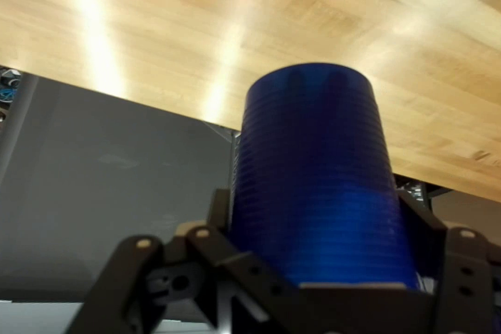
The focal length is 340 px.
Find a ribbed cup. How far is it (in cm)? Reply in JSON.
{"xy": [317, 158], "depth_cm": 12.9}
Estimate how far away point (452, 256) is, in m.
0.099
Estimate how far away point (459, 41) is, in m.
0.287
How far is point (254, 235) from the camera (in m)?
0.123
